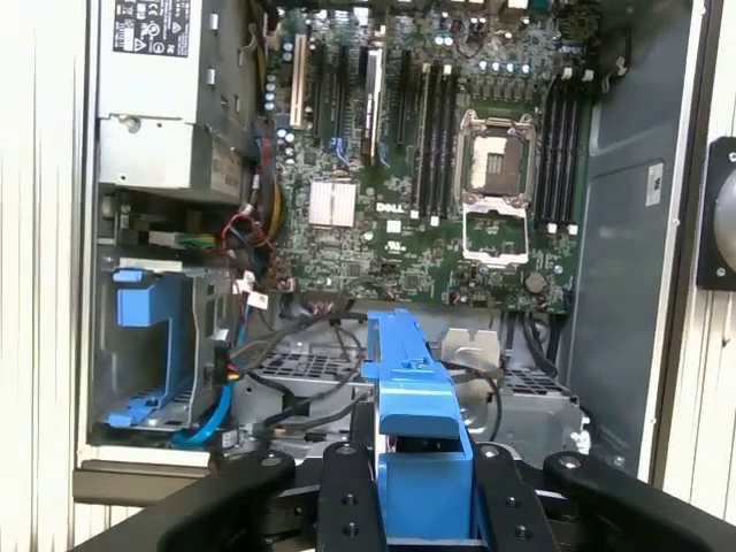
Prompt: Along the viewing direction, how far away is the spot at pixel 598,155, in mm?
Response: 437 millimeters

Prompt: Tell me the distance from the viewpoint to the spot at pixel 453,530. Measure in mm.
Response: 106 millimeters

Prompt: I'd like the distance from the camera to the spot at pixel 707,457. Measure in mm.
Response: 494 millimeters

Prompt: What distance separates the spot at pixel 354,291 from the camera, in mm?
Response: 462 millimeters

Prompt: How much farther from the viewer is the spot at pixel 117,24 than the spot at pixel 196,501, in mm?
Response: 206 millimeters

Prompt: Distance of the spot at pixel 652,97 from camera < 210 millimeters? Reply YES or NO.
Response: NO

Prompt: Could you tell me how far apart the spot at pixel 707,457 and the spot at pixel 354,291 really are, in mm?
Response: 429 millimeters

